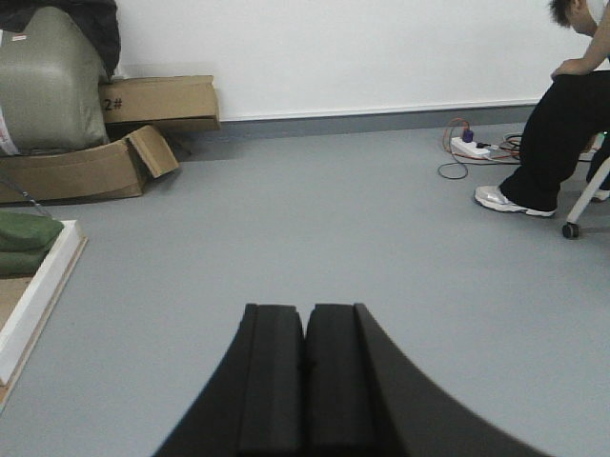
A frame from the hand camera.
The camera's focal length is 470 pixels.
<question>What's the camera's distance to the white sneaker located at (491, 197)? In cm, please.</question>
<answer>189.1 cm.</answer>
